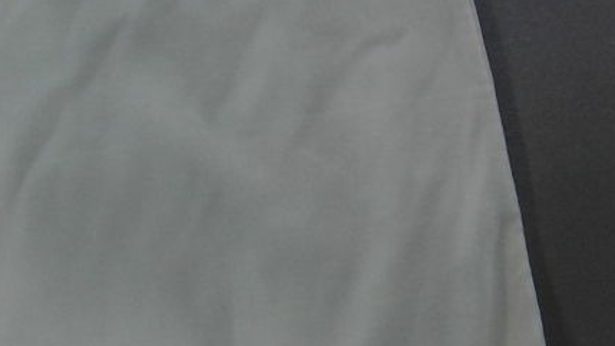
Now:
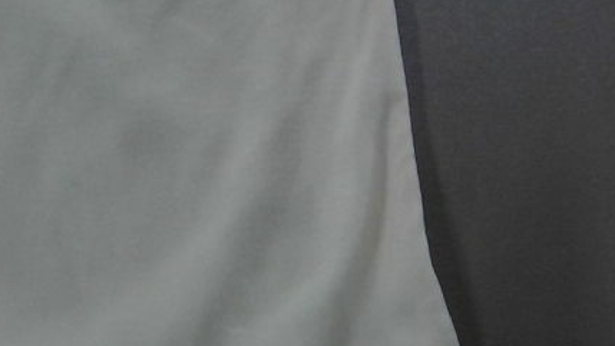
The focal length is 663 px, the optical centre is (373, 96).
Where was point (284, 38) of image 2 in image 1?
[402, 165]
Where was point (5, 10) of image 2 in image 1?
[154, 151]
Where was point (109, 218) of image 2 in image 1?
[258, 340]
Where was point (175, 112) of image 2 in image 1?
[309, 239]
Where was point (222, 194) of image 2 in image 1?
[356, 315]
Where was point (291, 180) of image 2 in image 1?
[418, 300]
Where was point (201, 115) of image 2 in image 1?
[332, 241]
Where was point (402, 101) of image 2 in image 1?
[515, 221]
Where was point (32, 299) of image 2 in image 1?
out of view
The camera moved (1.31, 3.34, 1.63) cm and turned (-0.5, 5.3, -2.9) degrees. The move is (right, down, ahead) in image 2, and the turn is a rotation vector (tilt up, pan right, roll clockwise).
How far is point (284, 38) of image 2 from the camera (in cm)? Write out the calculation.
Match in image 1: (402, 165)
Lens distortion: small
Without the rotation = (402, 165) rotated by (0.5, -5.3, 2.9) degrees = (337, 159)
Shift in y = 159 − 38 = 121 px
Pixels from centre = 159 − 96 = 63 px
Depth = (focal length × move down − pixels from centre × move ahead) ÷ shift = (663 × 3.34 − 63 × 1.63) ÷ 121 = (2214.42 − 102.69) ÷ 121 = 2111.73 ÷ 121 = 17.5 cm
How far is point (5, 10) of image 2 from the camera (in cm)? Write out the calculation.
Match in image 1: (154, 151)
Lens distortion: small
Without the rotation = (154, 151) rotated by (0.5, -5.3, 2.9) degrees = (81, 134)
Shift in y = 134 − 10 = 124 px
Pixels from centre = 134 − 96 = 38 px
Depth = (focal length × move down − pixels from centre × move ahead) ÷ shift = (663 × 3.34 − 38 × 1.63) ÷ 124 = (2214.42 − 61.94) ÷ 124 = 2152.48 ÷ 124 = 17.4 cm
